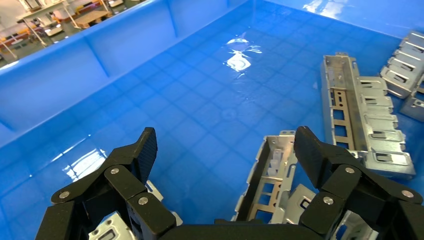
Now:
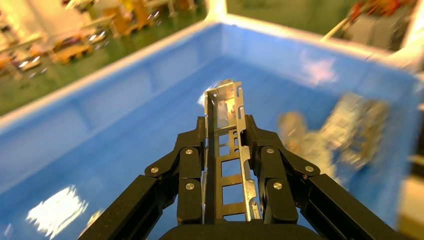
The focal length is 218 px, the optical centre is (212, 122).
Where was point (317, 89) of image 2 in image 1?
[370, 31]
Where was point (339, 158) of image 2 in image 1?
[401, 107]
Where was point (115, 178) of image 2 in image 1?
[135, 127]
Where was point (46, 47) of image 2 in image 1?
[67, 14]
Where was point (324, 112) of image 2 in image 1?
[379, 57]
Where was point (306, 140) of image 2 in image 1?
[358, 86]
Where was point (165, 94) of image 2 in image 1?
[188, 40]
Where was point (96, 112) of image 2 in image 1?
[113, 57]
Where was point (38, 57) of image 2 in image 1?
[60, 25]
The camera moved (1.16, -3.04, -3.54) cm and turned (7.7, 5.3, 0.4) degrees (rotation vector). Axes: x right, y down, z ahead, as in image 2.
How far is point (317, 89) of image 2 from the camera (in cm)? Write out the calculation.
Match in image 1: (370, 31)
Lens distortion: small
Without the rotation = (370, 31) rotated by (-7.7, -5.3, -0.4) degrees = (335, 67)
Disparity in y = 67 - 89 = -22 px
Pixels from centre = 67 - 122 = -55 px
Depth = (focal length · move down - pixels from centre · move ahead) / disparity = (218 · (-3.04) - (-55) · (-3.54)) / (-22) = (-662.72 - 194.7) / (-22) = -857.42 / (-22) = 39.0 cm
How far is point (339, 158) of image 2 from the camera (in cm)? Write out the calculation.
Match in image 1: (401, 107)
Lens distortion: small
Without the rotation = (401, 107) rotated by (-7.7, -5.3, -0.4) degrees = (368, 135)
Disparity in x = 368 - 339 = 29 px
Pixels from centre = 368 - 212 = 156 px
Depth = (focal length · move right - pixels from centre · move ahead) / disparity = (218 · 1.16 - 156 · (-3.54)) / 29 = (252.88 - (-552.24)) / 29 = 805.12 / 29 = 27.8 cm
